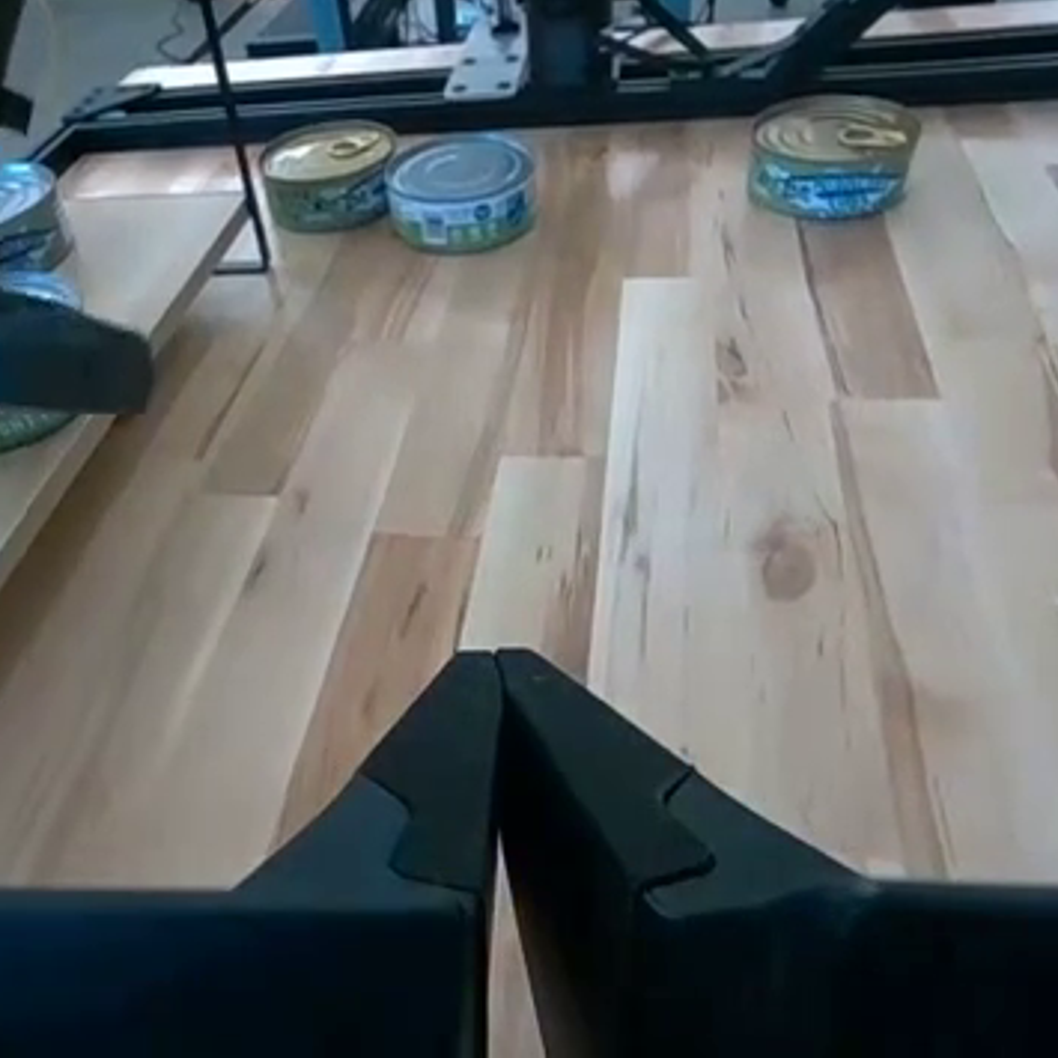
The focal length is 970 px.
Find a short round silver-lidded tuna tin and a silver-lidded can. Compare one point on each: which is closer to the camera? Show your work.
Short round silver-lidded tuna tin: pixel (457, 177), depth ≈ 53.3 cm
Silver-lidded can: pixel (22, 227), depth ≈ 46.2 cm
Compare the depths: 46.2 < 53.3
Closer: silver-lidded can
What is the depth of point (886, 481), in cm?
36.1
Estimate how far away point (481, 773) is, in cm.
7.4
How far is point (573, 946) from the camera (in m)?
0.074
